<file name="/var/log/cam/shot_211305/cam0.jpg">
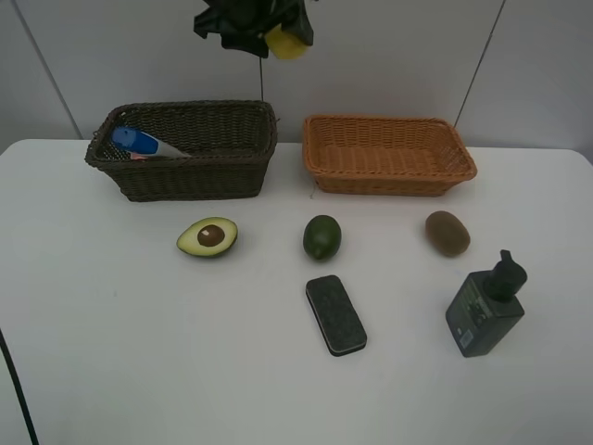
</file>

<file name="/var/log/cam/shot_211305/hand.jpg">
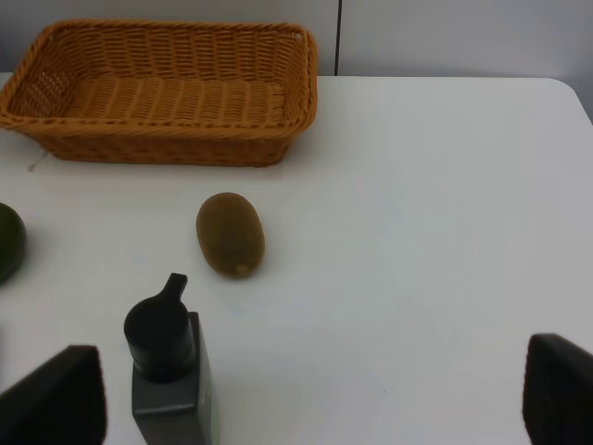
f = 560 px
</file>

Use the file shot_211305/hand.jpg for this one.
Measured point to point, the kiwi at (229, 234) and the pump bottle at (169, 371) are 181 mm apart.
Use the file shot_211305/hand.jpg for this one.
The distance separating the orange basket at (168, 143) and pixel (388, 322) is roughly 260 mm.
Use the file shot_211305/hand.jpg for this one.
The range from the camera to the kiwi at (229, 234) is 444 mm.
